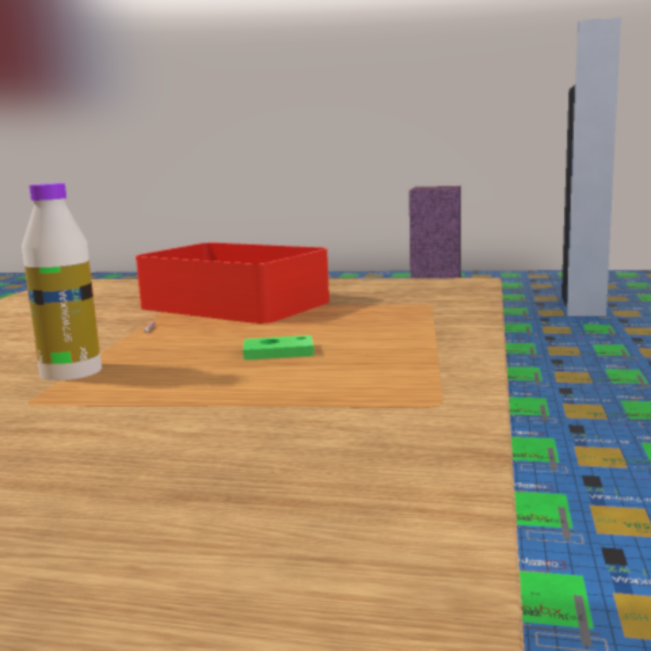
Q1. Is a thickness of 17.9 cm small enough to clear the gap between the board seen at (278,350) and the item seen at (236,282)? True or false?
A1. false

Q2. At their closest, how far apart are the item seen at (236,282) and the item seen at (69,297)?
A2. 19.7 cm

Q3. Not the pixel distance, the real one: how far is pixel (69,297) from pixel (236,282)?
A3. 23.7 cm

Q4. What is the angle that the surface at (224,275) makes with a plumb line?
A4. 0°

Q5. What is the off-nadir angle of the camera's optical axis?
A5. 77°

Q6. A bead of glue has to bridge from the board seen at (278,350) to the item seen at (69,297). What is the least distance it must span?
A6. 13.3 cm

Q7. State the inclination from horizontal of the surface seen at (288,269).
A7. 90°

